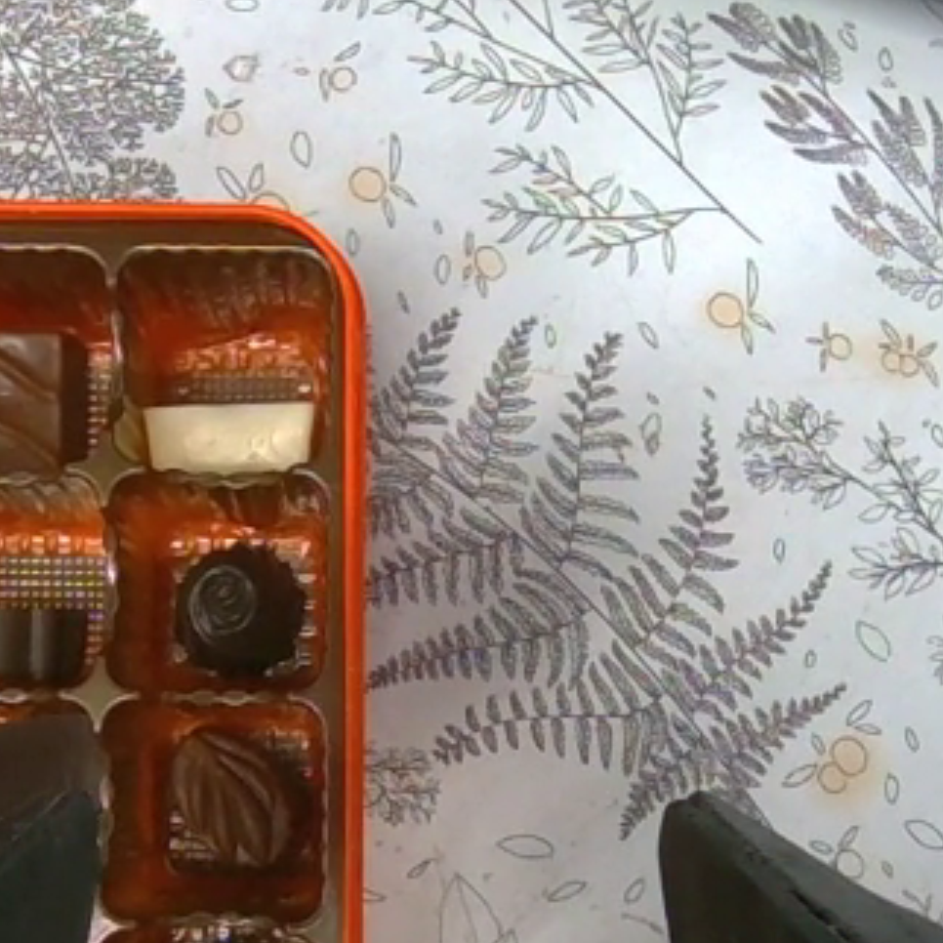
Side to side, the width of the ridged round chocolate at pixel (238, 809) is about 26 millimetres.
The distance between the lens and the ridged round chocolate at pixel (238, 809) is 268 millimetres.
